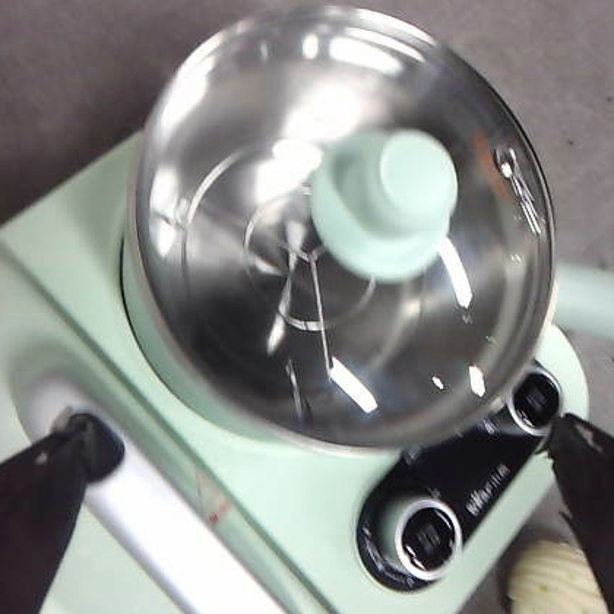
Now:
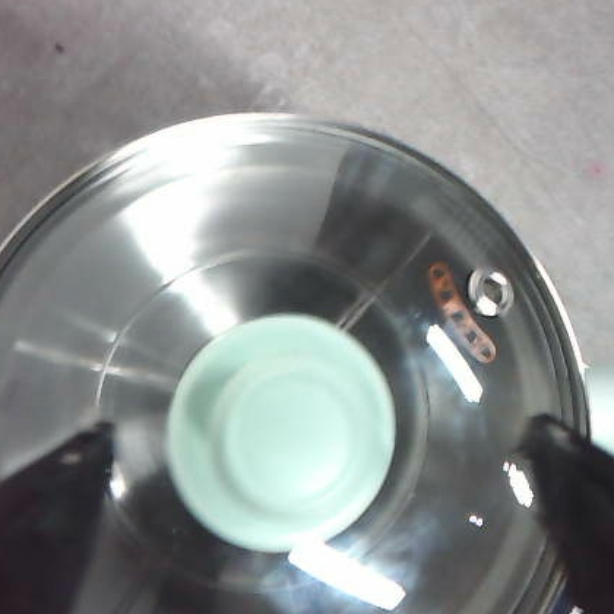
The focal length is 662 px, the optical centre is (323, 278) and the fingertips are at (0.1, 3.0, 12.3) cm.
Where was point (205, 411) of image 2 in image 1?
[345, 170]
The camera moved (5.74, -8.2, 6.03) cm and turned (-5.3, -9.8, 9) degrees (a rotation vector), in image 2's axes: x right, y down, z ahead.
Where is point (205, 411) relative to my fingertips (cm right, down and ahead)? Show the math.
Same point in image 1: (345, 170)
Lens distortion: small
Without the rotation = (345, 170) rotated by (5.3, 9.8, -9) degrees = (438, 92)
Parallax in y = 92 - 411 = -319 px
Pixels from centre = 92 - 278 = -186 px
Depth = (focal length × move down - pixels from centre × move ahead) / parallax = (662 × (-8.2) - (-186) × 6.03) / (-319) = (-5428.4 - (-1121.58)) / (-319) = -4306.82 / (-319) = 13.5 cm
Right of the camera = (x - centre x) × depth / focal length = (205 - 323) × 13.5 / 662 = -2.4 cm
Down from the camera = (y - centre y) × depth / focal length = (411 - 278) × 13.5 / 662 = 2.7 cm
From the fingertips = (right, down, depth) - fingertips = (-2.4, 2.7, 13.5) - (0.1, 3.0, 12.3) = (-2.5, -0.3, 1.2) cm
Between the fingers? maybe
